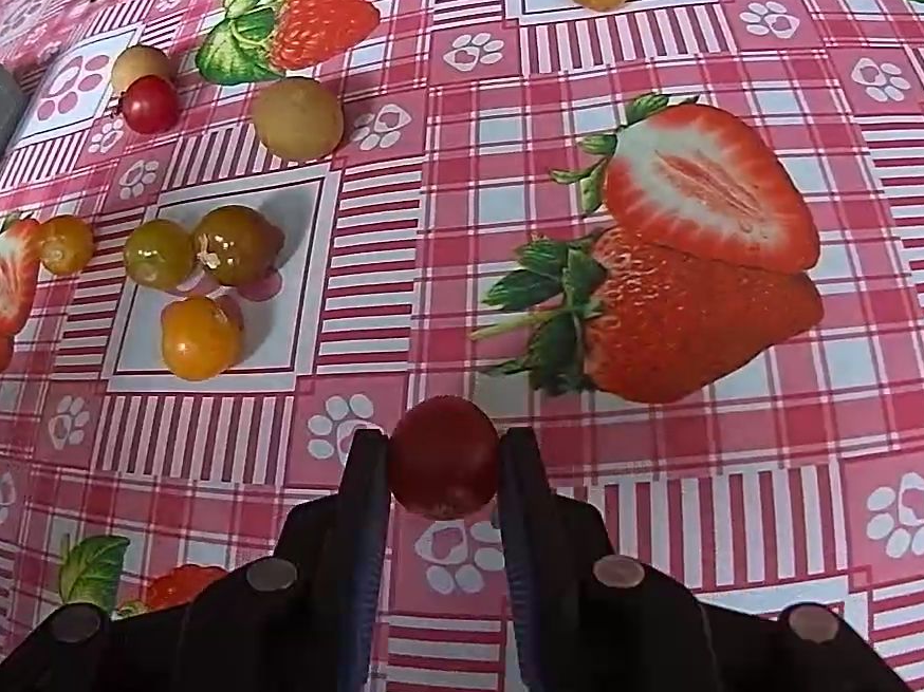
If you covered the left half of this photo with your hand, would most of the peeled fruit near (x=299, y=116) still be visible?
no
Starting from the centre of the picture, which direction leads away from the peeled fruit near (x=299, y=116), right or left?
right
